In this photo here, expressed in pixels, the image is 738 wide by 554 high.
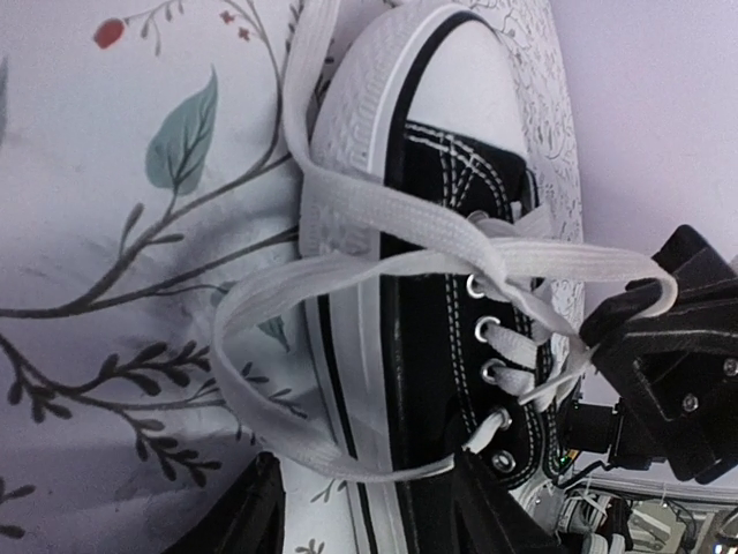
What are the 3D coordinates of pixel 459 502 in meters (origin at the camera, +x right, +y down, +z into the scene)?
(0.022, 0.055, 0.081)

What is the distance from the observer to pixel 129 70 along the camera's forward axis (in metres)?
0.06

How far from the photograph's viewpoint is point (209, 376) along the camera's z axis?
0.270 ft

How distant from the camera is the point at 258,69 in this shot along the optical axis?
9.1 cm

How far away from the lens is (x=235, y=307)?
0.268 feet

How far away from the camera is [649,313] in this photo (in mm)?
90

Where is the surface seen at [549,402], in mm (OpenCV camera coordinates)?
(60, 43, 115)

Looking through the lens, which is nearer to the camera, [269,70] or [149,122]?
[149,122]

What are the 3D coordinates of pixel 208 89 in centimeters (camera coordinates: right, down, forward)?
(-3.7, -4.2, 8.0)

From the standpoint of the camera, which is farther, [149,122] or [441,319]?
[441,319]

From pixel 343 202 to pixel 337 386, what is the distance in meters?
0.05

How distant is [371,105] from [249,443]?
0.292ft

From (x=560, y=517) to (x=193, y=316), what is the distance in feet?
2.66

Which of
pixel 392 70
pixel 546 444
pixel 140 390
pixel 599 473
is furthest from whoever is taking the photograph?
pixel 599 473

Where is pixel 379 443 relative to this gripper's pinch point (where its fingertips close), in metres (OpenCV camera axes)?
(0.004, -0.005, 0.007)

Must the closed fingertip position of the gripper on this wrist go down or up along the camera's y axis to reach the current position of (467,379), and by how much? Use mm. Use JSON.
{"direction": "up", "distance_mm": 21}

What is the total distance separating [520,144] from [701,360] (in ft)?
0.34

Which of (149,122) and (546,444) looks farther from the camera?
(546,444)

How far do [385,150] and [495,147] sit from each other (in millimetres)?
38

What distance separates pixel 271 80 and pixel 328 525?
0.14 metres

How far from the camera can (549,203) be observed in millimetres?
341

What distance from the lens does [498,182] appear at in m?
0.11

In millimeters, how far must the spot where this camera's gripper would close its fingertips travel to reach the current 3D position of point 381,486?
19

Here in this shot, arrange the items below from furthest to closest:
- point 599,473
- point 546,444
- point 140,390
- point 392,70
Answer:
point 599,473, point 546,444, point 392,70, point 140,390

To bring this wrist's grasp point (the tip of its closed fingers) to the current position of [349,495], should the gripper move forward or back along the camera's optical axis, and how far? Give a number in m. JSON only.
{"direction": "forward", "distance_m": 0.026}

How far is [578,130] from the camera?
0.55 m

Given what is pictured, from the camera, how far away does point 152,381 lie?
7.2cm
